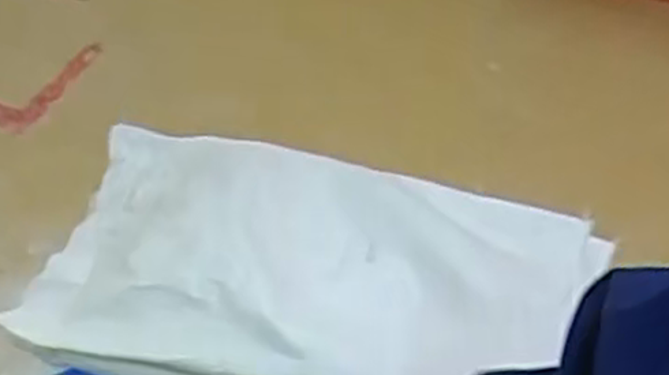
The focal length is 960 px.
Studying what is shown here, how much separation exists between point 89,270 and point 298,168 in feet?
1.07

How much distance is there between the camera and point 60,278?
50.27 inches

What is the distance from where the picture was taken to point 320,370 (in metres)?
1.17

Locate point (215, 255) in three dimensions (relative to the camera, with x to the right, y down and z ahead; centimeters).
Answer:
(-15.6, 8.9, 124.1)

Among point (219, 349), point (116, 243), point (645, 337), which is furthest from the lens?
point (116, 243)

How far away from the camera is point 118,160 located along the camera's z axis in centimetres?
151.2

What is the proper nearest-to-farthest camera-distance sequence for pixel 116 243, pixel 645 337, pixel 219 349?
pixel 645 337 → pixel 219 349 → pixel 116 243

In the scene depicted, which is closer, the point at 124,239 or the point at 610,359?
the point at 610,359

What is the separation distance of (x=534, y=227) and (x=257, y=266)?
427 mm

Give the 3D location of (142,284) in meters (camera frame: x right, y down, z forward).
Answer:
(-0.248, 0.125, 1.221)

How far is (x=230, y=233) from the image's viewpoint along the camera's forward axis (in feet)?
4.14

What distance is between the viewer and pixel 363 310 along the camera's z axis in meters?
1.25

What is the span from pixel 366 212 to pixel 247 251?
0.19m

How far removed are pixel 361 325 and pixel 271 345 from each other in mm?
129

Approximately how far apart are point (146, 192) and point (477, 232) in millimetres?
473

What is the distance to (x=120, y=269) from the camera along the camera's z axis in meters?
1.26

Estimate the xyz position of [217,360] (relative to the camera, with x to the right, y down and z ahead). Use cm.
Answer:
(-14.5, 21.5, 117.4)

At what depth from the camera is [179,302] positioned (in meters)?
1.21

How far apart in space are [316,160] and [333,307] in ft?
0.82

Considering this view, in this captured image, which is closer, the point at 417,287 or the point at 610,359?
the point at 610,359

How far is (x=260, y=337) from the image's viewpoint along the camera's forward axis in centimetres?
118.4

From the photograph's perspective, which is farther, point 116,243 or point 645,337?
point 116,243

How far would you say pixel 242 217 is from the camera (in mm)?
1281
